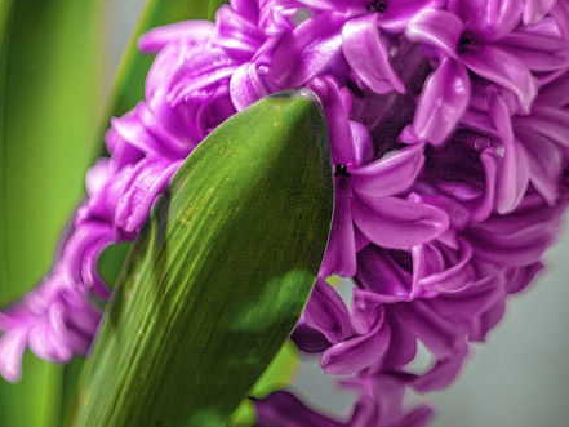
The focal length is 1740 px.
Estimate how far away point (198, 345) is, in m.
0.268
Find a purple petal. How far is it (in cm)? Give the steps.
Position in the image: (399, 221)
Opposite edges: (354, 217), (447, 226)
Span in the image = sqrt((447 - 354)^2 + (226 - 217)^2) = 93 px
Actual span: about 1.4 cm
Depth = focal length * actual span / span in the image = 1740 * 1.4 / 93 = 26.2 cm
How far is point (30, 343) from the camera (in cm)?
30.4
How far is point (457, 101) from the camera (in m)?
0.253
